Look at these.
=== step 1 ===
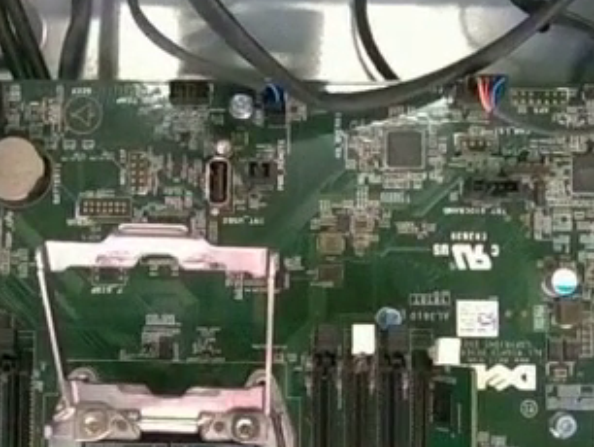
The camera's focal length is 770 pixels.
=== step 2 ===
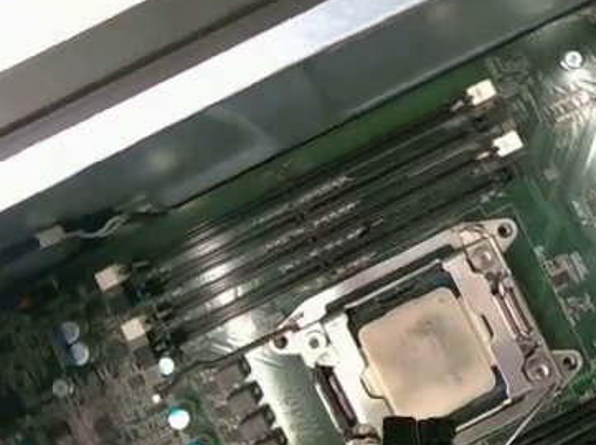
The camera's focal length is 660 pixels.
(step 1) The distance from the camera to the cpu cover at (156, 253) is 23.8 centimeters.
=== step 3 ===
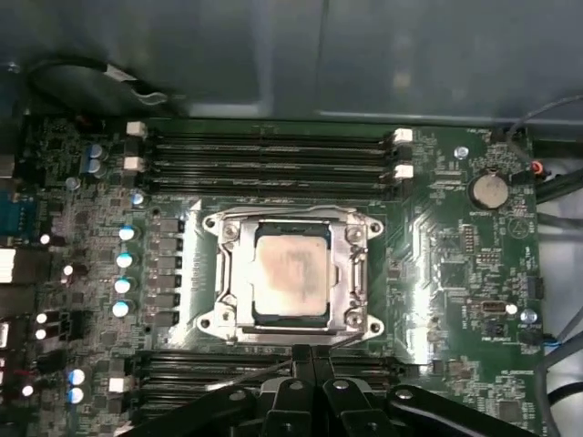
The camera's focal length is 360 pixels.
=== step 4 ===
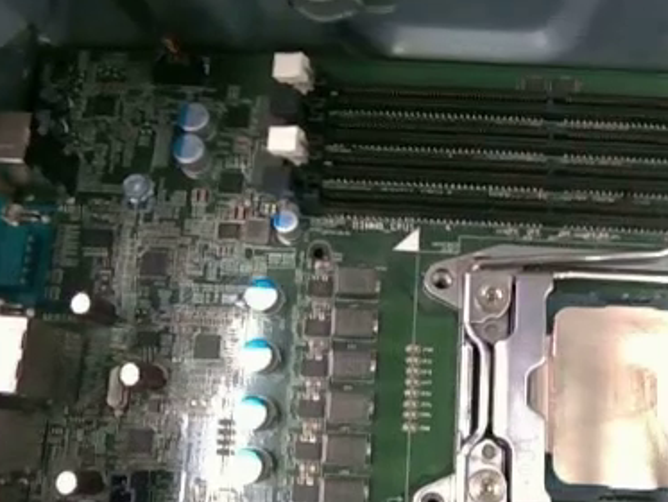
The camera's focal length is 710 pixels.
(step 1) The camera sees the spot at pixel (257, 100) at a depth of 24.8 centimeters.
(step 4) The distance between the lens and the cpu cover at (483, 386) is 17.0 centimeters.
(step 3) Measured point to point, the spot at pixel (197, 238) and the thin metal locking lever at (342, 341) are 9.9 centimeters apart.
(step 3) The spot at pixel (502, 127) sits 21.3 centimeters from the camera.
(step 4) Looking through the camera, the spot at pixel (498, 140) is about 18.7 centimeters away.
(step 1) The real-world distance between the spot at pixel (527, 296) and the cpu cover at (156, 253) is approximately 11.6 centimeters.
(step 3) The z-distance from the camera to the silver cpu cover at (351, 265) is 19.9 centimeters.
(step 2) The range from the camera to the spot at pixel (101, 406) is 26.0 centimeters.
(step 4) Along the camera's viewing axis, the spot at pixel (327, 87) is 19.2 centimeters out.
